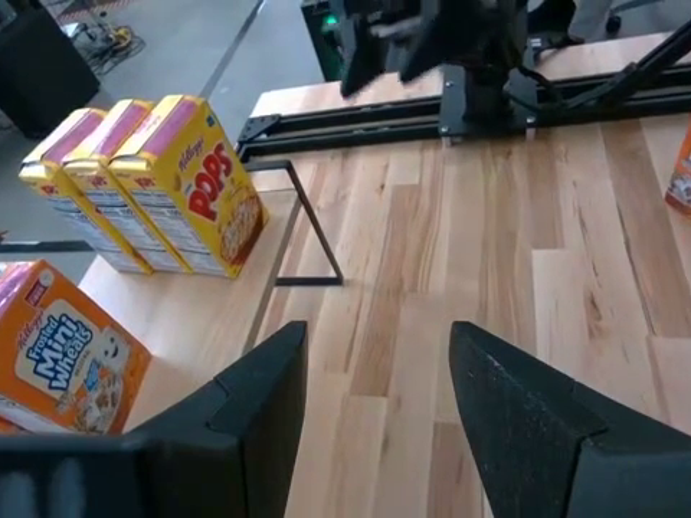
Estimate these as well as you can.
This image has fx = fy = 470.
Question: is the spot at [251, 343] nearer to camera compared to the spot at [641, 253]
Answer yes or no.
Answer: yes

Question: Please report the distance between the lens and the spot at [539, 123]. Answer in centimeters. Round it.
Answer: about 60 cm

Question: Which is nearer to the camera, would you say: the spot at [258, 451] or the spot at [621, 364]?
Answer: the spot at [258, 451]

